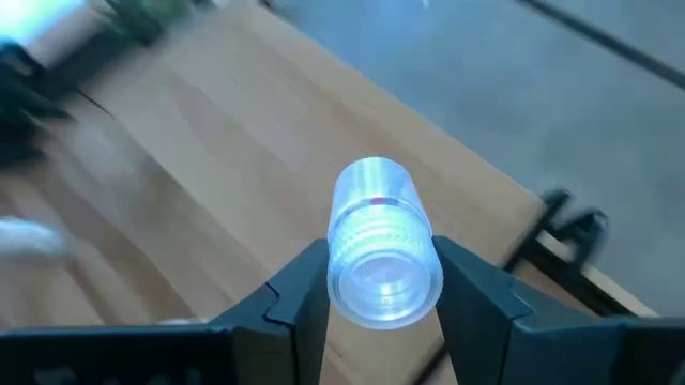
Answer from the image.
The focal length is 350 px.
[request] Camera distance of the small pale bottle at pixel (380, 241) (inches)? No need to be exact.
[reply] Around 3in.
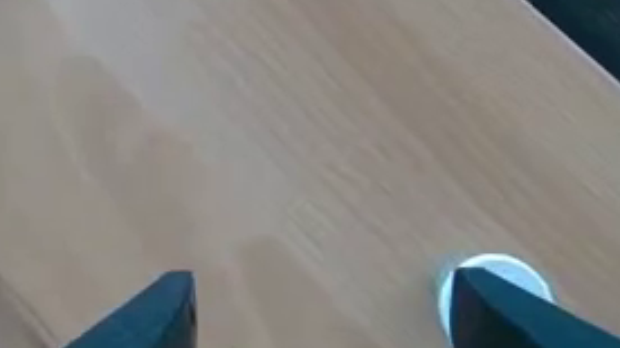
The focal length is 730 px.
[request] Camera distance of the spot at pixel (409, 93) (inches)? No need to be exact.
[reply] Around 10in.
